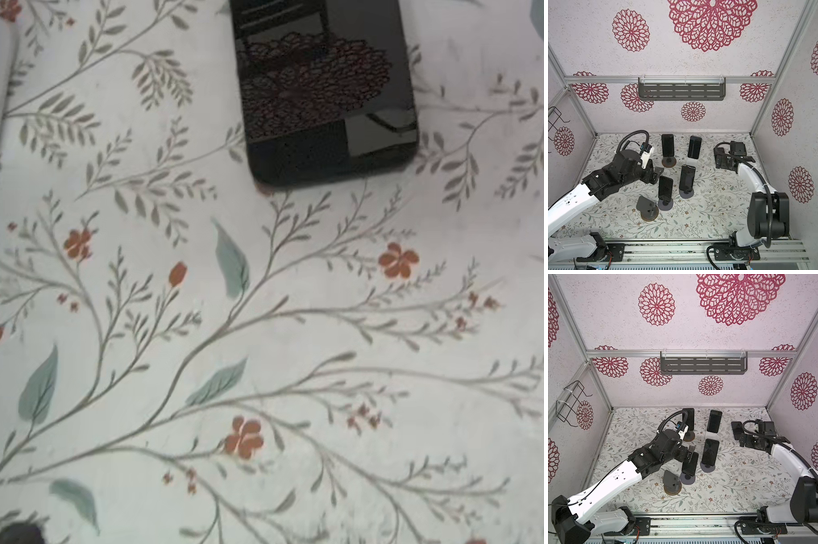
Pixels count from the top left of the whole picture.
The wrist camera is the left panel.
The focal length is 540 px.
depth from camera for the flat phone located at <317, 4>
[cm] -> 22.4 cm
Roughly how far is pixel <37, 461> from the flat phone located at <317, 4> in the actual scene (cm)? -> 21.5 cm
If I'm looking through this camera, how far away is pixel <300, 55> (cm)? -> 22.4 cm
what is distance of pixel <337, 100> to the camera
[cm] -> 21.9 cm
